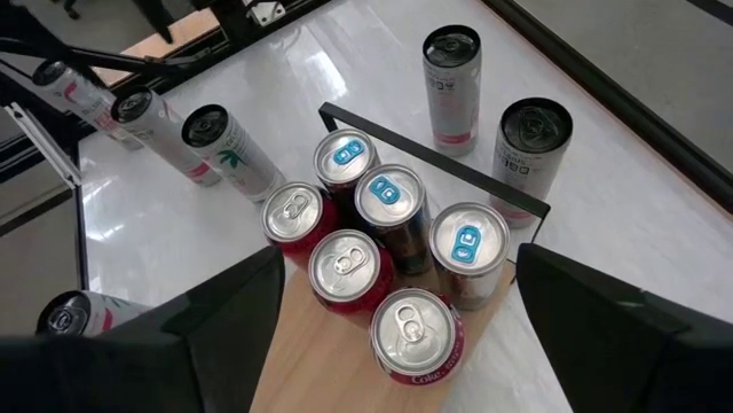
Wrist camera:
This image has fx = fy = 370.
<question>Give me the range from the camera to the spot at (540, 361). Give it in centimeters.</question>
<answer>35.8</answer>
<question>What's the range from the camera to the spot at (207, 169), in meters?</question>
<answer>0.528</answer>
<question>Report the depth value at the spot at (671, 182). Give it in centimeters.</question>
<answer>40.3</answer>
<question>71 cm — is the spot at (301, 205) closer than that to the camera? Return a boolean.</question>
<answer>True</answer>
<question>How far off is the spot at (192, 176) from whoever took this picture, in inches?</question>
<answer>20.8</answer>
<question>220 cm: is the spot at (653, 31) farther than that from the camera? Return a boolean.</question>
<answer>False</answer>
